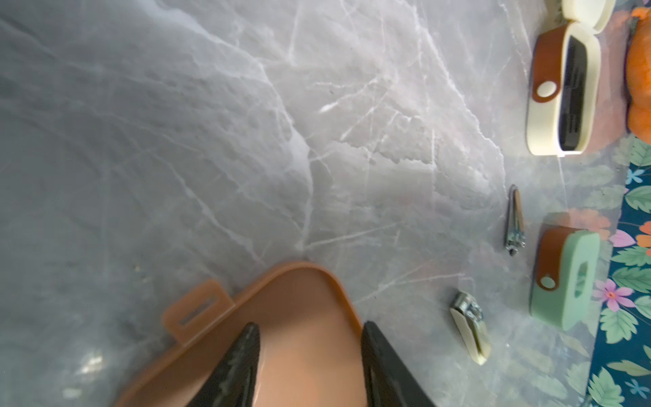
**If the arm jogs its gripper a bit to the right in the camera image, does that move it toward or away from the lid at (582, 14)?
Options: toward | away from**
toward

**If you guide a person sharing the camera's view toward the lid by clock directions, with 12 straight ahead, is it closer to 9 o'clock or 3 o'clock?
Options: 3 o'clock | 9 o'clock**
3 o'clock

